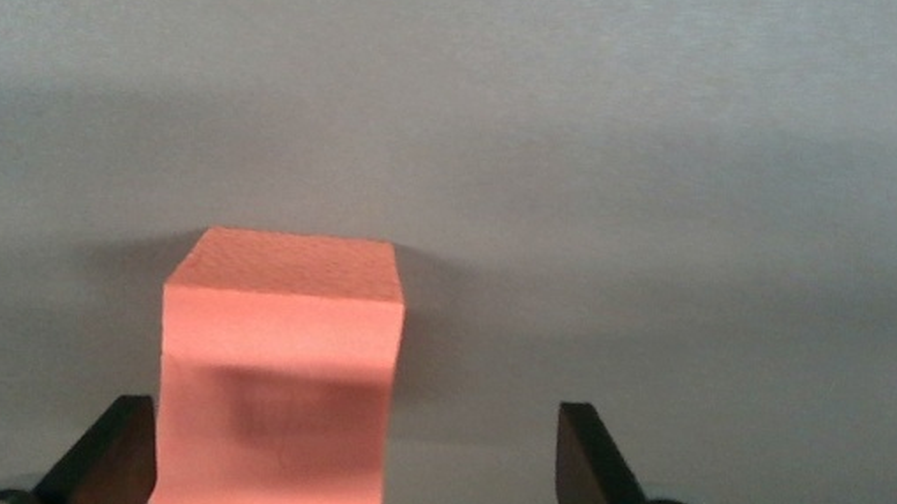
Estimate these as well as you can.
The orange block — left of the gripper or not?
yes
